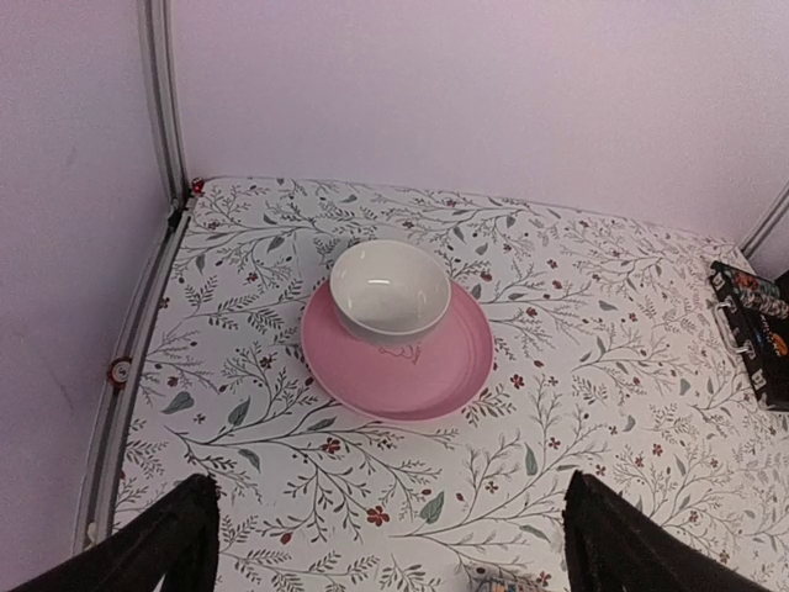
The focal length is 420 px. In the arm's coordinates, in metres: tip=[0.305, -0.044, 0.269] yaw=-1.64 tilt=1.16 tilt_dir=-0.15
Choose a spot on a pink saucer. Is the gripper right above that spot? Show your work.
Pink saucer: at (421, 381)
Going straight down, the gripper lands at: (334, 564)
Error right in the image ≈ 0.076 m
Error up in the image ≈ 0.179 m
Image right, in the arm's axes = (cos(yaw), sin(yaw)) = (cos(-1.64), sin(-1.64)) = (-0.069, -0.998)
Image up, in the arm's axes = (-sin(yaw), cos(yaw)) = (0.998, -0.069)
Move = error right × image right + error up × image up = 0.076 × (-0.069, -0.998) + 0.179 × (0.998, -0.069) = (0.173, -0.088) m
Target = tip + move = (0.305, -0.044) + (0.173, -0.088) = (0.478, -0.132) m
Distance to move = √(0.173² + (-0.088)²) = 0.194 m
Lined up (within 0.02 m)? 0.194 ≥ 0.02, so no
